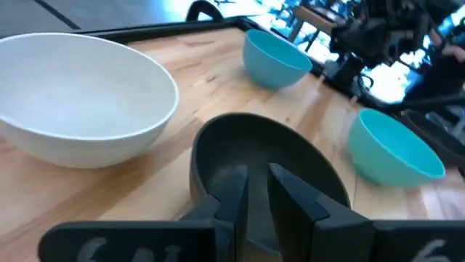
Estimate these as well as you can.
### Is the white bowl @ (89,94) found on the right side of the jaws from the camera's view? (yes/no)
no

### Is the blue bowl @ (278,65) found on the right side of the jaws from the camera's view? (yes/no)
yes

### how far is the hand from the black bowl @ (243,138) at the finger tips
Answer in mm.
150

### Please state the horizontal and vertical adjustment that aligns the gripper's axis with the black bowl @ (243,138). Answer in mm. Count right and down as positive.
[-2, 38]

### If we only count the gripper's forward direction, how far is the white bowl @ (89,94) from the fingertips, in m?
0.160

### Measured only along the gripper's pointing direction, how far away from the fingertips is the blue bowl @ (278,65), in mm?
344

